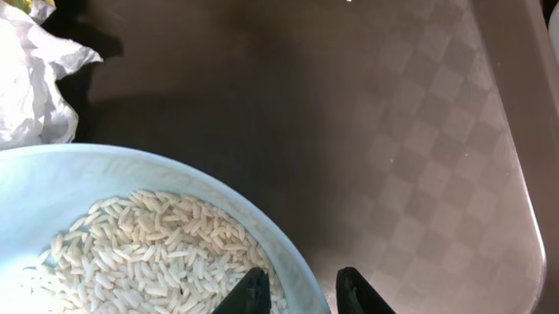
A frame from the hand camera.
### Assuming grippers parked at each side edge of the image and the closer one picks things up, will the right gripper pick up the rice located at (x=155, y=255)?
no

### Starting at the middle of the photo, does the path to the light-blue bowl located at (x=47, y=180) head towards or away from the left border?
towards

### To turn away from the rice, should the wrist camera pan right or left?
right

